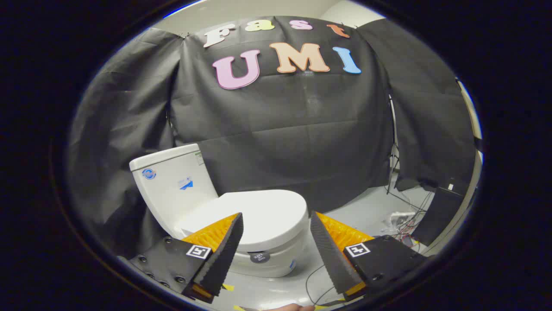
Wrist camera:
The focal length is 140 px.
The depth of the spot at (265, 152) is 0.76 m.
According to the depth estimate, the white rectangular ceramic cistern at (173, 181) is 0.42 m from the camera.
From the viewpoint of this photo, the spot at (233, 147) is 0.75 m away.
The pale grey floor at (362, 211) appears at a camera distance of 0.74 m.
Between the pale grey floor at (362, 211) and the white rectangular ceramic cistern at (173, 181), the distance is 1.02 m.
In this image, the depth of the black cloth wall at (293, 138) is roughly 0.74 m.
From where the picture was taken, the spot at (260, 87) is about 0.68 m away.
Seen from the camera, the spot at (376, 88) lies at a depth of 0.68 m.
